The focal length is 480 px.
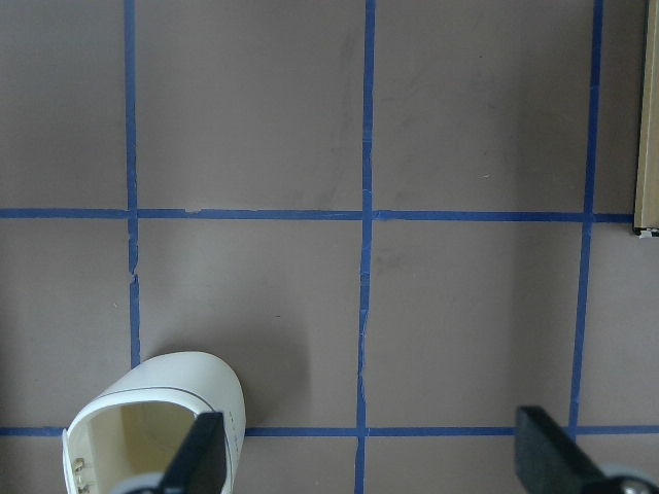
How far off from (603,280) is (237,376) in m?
0.407

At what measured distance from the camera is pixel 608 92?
488 millimetres

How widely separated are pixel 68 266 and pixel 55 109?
0.159 meters

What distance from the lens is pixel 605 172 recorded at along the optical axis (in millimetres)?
497

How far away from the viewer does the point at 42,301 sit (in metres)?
0.496

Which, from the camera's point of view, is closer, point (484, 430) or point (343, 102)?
point (343, 102)

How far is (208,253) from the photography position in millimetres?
496

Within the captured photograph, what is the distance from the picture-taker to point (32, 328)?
19.66 inches

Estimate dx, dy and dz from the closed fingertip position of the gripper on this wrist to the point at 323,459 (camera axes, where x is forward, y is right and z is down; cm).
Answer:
(36.4, -2.4, 17.8)

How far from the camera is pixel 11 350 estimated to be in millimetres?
501

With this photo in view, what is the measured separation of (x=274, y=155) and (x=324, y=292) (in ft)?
0.498

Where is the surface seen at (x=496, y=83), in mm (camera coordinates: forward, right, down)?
(484, 164, -163)

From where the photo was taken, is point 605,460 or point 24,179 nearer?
point 24,179

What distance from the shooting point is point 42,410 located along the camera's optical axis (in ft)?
1.670

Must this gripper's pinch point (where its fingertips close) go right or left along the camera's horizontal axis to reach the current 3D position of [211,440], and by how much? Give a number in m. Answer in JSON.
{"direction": "left", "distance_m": 0.044}

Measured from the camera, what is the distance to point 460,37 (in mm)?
478

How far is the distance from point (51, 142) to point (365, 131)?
316mm

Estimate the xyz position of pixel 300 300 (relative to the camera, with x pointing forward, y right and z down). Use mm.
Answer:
(504, -38, 60)

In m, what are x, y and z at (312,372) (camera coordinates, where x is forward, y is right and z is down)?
(0.512, -0.025, 0.138)

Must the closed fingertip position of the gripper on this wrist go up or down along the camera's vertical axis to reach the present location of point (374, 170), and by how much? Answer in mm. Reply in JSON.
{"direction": "up", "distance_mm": 136}

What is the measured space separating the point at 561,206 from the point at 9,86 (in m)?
0.574

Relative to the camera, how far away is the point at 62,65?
0.469 m

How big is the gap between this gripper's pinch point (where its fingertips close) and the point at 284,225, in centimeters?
35.0

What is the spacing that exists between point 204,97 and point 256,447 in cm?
37.5

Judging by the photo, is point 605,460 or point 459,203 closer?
point 459,203
